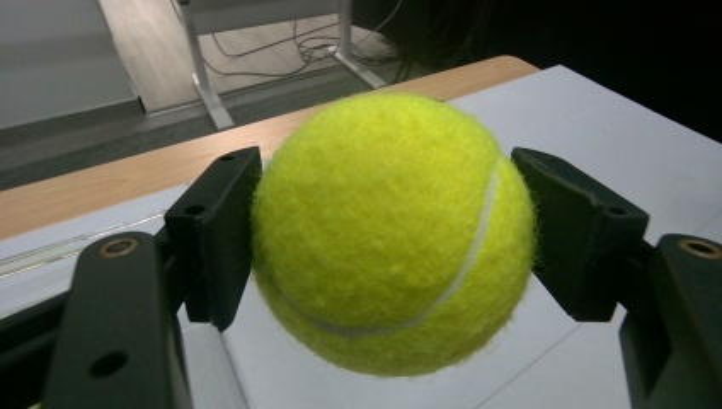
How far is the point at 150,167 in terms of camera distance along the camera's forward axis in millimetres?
414

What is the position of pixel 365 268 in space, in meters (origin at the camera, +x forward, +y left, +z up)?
(0.074, -0.001, -0.013)

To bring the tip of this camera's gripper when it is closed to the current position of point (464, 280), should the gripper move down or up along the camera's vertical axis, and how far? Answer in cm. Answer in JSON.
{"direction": "down", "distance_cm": 2.0}

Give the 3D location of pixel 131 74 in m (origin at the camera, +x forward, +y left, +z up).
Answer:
(1.859, 1.162, 0.662)

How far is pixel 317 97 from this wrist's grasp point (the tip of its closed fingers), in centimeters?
179.5

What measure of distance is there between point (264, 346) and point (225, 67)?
2.02 metres

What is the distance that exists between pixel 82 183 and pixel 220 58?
1890 mm

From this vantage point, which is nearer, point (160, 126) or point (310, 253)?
point (310, 253)

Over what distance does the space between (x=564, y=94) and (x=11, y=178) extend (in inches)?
67.39

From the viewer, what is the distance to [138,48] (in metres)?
2.08

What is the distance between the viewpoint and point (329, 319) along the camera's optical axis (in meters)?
0.08

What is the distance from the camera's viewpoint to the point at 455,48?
1.68 metres

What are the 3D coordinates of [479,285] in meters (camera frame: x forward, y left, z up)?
(0.076, -0.024, -0.017)

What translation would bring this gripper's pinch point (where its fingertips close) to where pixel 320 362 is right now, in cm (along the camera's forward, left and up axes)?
(14.2, 3.2, -11.1)

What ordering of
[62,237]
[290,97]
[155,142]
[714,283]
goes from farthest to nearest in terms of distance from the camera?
1. [290,97]
2. [155,142]
3. [62,237]
4. [714,283]

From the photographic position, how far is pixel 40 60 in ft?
4.42

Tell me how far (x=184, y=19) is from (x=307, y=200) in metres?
1.81

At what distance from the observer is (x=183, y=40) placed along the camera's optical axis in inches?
86.33

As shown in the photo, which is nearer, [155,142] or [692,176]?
[692,176]

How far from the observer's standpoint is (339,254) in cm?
7.6

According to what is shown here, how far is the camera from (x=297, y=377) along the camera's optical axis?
24.2 cm

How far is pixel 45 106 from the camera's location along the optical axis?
1.44m

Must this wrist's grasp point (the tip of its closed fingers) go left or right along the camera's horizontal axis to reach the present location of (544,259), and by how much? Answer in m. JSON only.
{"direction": "right", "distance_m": 0.043}

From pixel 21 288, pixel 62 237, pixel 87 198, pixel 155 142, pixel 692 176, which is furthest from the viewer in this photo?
pixel 155 142

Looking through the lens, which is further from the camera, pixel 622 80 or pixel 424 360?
pixel 622 80

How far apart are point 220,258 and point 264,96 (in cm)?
184.6
